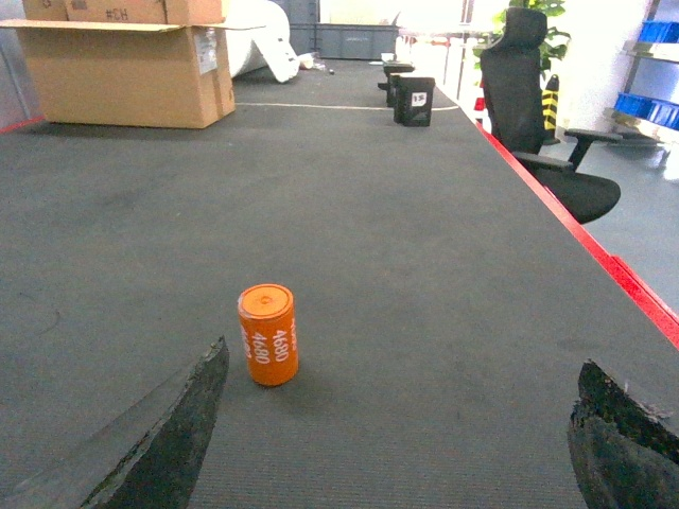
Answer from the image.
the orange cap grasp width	44 millimeters
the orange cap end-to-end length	90 millimeters
